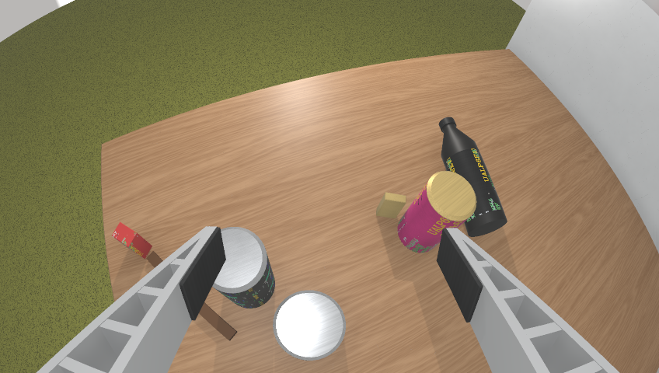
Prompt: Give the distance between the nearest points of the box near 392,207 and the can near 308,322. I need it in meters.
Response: 0.142 m

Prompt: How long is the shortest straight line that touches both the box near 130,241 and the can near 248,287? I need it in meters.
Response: 0.123 m

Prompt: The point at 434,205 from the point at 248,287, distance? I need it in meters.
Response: 0.211 m

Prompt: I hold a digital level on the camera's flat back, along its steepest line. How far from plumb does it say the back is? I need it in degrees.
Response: 59 deg

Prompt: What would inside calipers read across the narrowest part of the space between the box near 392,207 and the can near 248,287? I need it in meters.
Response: 0.169 m

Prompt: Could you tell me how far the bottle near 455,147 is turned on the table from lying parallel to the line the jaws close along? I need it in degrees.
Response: 82 deg

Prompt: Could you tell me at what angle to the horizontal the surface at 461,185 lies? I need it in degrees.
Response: 0 deg

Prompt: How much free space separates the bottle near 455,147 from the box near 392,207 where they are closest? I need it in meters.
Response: 0.098 m

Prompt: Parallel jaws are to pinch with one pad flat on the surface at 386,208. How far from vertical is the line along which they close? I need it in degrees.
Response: 90 deg

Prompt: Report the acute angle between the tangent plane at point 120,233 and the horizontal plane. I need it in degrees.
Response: 0 deg

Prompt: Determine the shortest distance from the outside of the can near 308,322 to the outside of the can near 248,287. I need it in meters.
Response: 0.017 m

